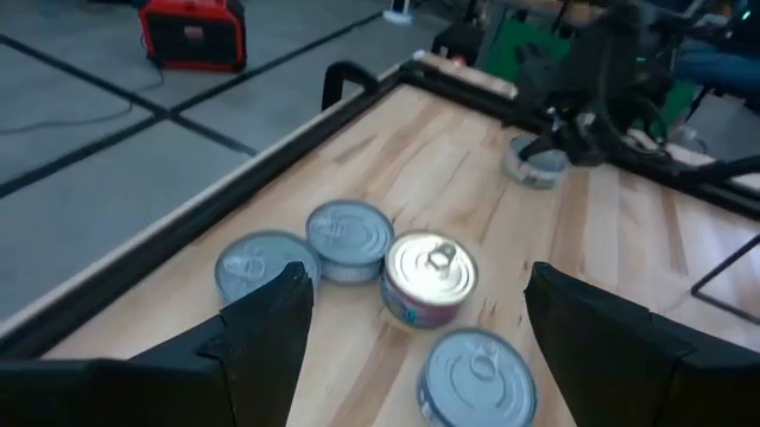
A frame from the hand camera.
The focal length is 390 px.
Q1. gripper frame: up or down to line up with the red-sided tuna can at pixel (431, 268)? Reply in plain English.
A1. In the gripper's frame, pointing straight at the red-sided tuna can at pixel (431, 268) requires the gripper to move down.

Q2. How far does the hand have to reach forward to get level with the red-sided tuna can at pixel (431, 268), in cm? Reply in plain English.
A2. The gripper's remaining advance to be level with the red-sided tuna can at pixel (431, 268) is 21.7 cm.

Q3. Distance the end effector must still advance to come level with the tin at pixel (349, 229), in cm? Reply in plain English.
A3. The forward distance from the fingertips along the approach axis to the tin at pixel (349, 229) is 25.8 cm.

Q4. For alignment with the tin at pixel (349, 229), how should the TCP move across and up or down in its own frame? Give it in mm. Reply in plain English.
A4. To center the tin at pixel (349, 229) on the tool axis, the gripper moves 45 mm left and 86 mm down.

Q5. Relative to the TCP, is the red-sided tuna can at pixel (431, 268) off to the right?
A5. Yes.

